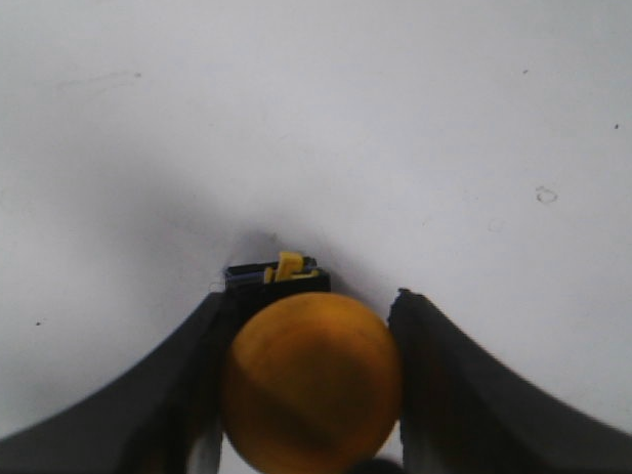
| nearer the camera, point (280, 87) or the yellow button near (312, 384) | yellow button near (312, 384) |
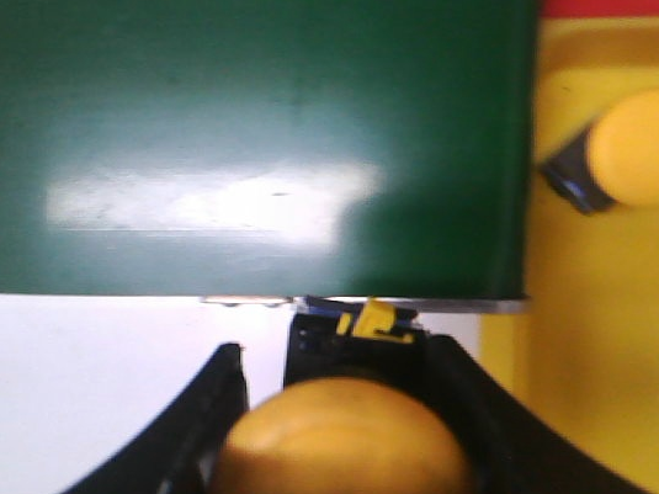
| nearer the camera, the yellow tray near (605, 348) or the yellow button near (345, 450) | yellow button |
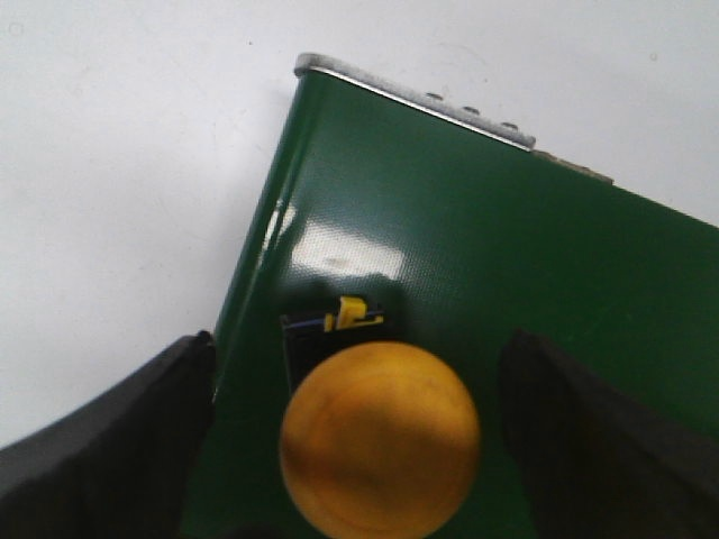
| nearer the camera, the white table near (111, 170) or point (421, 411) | point (421, 411) |
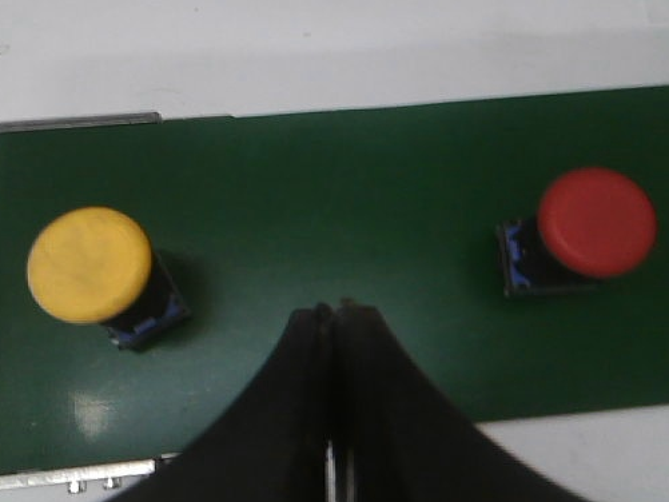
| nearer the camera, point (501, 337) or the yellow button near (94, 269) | yellow button near (94, 269) |
